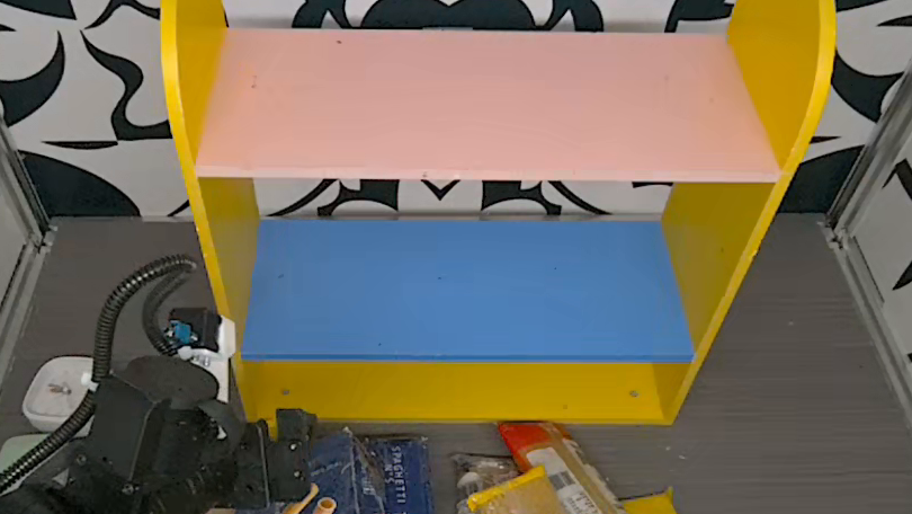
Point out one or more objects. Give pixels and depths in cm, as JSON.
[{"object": "yellow shelf unit", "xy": [485, 227], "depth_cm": 126.7}]
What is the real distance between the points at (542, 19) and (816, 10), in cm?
44.2
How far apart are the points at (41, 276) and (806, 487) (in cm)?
102.5
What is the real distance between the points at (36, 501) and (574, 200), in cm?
93.7
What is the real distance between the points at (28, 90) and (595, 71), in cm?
73.1
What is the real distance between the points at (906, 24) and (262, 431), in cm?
93.7
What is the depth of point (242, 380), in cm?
95.1
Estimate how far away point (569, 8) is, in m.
1.03
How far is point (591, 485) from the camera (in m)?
0.91
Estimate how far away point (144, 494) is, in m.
0.51
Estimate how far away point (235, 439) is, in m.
0.61
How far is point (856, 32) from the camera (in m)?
1.03
